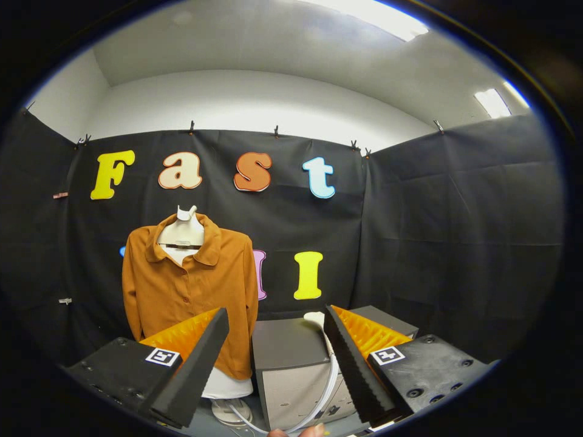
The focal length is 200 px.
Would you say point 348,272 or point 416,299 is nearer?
point 416,299

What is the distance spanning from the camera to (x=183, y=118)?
92.2cm

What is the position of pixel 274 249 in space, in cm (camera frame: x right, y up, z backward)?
(-8.8, -18.4, -100.9)

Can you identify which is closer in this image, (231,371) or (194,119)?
(231,371)

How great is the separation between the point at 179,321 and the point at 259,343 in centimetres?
25.5

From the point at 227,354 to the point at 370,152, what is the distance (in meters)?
1.547

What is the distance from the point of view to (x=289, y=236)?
1.042 metres

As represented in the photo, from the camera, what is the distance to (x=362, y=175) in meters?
1.247

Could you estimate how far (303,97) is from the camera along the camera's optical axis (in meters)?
1.250

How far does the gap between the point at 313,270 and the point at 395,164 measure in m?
0.889

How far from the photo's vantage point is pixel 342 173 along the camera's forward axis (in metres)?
1.185

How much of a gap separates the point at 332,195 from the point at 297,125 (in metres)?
0.578

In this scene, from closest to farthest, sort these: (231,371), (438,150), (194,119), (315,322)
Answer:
(231,371) < (315,322) < (438,150) < (194,119)

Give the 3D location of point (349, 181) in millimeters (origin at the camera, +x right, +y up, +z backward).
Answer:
(365, 270, -1194)

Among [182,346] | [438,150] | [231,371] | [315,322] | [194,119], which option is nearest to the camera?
[182,346]

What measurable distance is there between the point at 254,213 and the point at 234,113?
74.4cm

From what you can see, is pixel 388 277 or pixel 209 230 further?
pixel 388 277

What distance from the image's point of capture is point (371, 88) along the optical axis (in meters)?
1.467

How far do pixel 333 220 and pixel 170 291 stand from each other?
931 millimetres

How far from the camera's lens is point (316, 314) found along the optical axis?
658 mm

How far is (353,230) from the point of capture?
1.182 metres

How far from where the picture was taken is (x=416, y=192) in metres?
0.945

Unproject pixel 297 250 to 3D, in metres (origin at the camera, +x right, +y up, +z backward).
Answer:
(0.032, -0.199, -1.050)
